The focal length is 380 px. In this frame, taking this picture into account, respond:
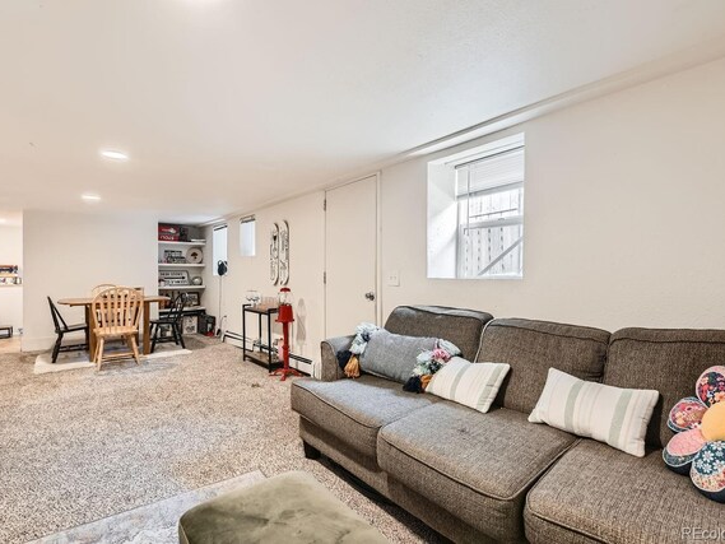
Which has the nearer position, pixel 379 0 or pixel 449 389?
pixel 379 0

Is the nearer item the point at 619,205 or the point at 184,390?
the point at 619,205

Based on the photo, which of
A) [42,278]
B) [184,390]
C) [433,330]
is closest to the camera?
[433,330]

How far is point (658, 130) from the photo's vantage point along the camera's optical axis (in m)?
1.90

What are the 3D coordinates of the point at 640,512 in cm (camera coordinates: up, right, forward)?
(-69, 79, 111)

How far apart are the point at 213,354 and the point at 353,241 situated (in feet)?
9.48

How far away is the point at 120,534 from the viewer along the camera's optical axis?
1660 millimetres

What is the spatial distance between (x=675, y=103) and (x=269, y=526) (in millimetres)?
2468

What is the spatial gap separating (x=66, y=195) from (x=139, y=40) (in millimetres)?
3969

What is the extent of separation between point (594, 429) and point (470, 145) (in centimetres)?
191

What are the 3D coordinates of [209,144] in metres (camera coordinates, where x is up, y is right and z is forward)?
(0.94, -1.12, 2.80)

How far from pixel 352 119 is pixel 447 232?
1.17 m

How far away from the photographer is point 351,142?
281cm

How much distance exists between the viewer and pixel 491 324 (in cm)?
230

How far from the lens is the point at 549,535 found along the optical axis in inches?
45.9

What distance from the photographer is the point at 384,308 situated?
3373 millimetres

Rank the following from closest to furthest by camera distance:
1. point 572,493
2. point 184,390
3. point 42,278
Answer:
point 572,493 → point 184,390 → point 42,278

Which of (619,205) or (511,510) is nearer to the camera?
(511,510)

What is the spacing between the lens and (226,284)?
6520 millimetres

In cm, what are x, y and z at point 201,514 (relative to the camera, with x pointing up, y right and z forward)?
(-79, -52, 124)

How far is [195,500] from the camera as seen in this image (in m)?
1.92

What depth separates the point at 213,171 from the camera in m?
3.55

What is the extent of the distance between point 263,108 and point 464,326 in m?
1.78
